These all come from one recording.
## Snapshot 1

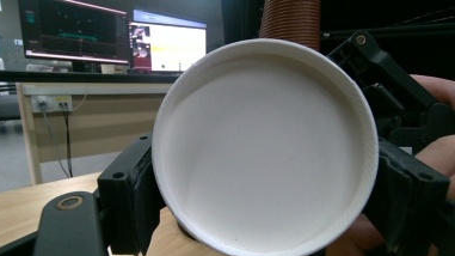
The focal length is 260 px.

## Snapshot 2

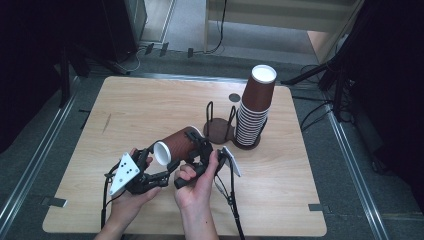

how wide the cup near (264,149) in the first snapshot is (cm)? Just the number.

7.0

